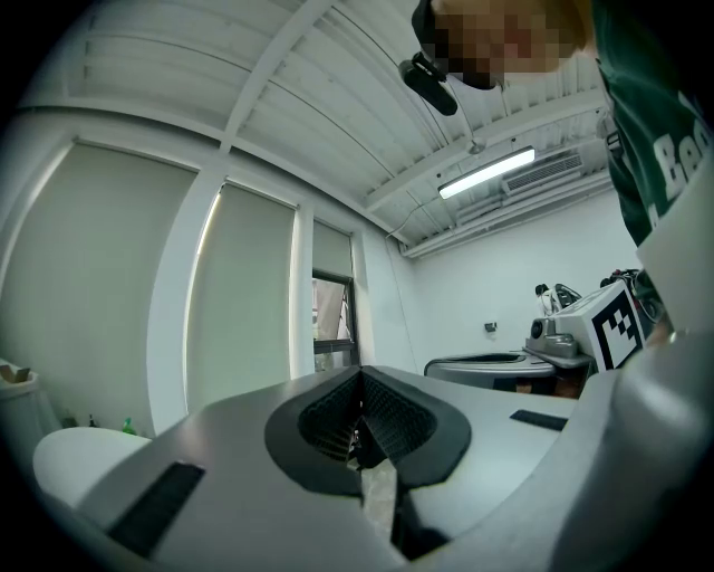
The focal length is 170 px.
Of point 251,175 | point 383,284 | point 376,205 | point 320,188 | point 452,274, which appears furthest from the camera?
point 452,274

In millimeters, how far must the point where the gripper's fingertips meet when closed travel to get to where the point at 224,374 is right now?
1247

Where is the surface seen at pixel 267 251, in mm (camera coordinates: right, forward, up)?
(-765, 1275, 296)

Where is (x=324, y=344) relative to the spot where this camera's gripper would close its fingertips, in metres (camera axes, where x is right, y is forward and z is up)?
(-0.356, 1.467, -0.503)

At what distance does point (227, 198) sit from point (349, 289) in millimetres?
1527

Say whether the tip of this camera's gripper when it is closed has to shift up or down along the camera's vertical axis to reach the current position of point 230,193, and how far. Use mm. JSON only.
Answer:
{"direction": "up", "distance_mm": 837}

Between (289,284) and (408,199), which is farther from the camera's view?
(408,199)

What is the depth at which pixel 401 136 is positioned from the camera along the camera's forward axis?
118.8 centimetres

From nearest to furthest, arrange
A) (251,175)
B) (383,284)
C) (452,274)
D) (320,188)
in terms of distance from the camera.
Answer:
(251,175) < (320,188) < (383,284) < (452,274)

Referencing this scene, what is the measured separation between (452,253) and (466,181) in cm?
144.7

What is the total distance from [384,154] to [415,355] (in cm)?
249.9

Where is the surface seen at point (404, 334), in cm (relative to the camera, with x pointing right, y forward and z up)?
(59.5, 216.4, -62.7)

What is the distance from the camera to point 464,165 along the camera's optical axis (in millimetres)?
1436

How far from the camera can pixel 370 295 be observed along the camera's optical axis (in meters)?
1.845

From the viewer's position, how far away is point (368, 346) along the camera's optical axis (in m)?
1.719

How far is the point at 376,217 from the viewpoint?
204.4cm

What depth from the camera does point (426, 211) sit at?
7.308 feet

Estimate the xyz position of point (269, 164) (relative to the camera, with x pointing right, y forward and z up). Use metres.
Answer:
(-0.827, 1.233, 1.127)

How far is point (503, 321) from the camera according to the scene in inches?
76.44

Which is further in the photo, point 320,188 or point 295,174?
point 320,188

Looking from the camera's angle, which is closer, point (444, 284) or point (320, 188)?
point (320, 188)

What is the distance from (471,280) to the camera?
2.342 m

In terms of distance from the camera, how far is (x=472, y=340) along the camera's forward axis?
7.202 ft

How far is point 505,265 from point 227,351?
10.832ft

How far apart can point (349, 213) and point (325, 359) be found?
1684 mm

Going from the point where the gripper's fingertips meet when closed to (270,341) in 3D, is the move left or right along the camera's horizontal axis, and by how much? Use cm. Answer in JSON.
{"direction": "left", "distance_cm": 66.9}

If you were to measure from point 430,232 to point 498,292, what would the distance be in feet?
4.837
